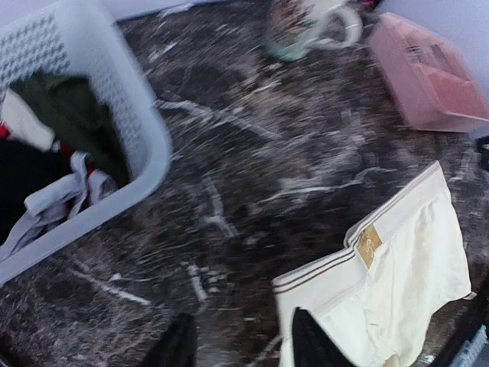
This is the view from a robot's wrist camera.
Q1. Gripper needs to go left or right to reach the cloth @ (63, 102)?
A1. Left.

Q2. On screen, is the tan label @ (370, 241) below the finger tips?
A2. No.

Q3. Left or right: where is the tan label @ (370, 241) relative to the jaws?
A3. Right.

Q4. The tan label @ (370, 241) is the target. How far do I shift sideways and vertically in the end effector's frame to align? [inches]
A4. 4.9 in right, then 2.1 in down.

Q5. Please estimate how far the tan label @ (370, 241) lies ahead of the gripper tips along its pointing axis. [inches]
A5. About 4.8 in.

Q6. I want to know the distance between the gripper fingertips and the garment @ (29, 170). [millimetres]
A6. About 240 mm.

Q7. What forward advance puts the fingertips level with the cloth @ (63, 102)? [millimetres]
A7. About 167 mm.

